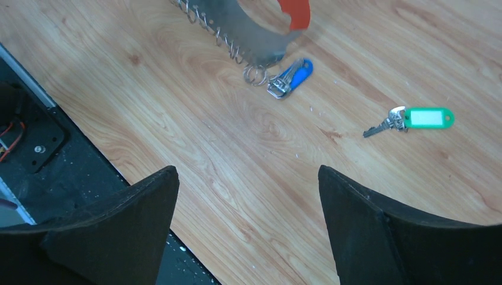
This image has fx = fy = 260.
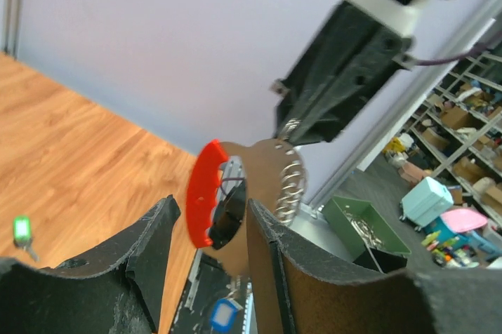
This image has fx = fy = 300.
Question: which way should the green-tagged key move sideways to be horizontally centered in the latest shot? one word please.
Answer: right

